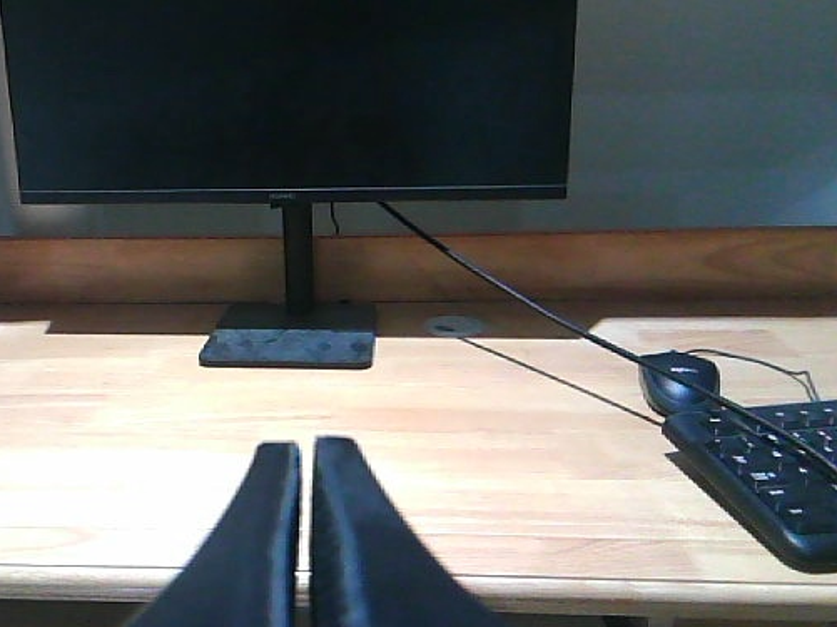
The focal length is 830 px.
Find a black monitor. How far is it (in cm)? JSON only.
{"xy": [288, 50], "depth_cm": 78.4}
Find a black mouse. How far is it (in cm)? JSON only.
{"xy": [679, 378], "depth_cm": 67.2}
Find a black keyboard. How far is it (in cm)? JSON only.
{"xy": [772, 479], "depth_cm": 53.6}
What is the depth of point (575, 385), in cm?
75.2
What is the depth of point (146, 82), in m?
0.796
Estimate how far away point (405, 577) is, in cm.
8.1
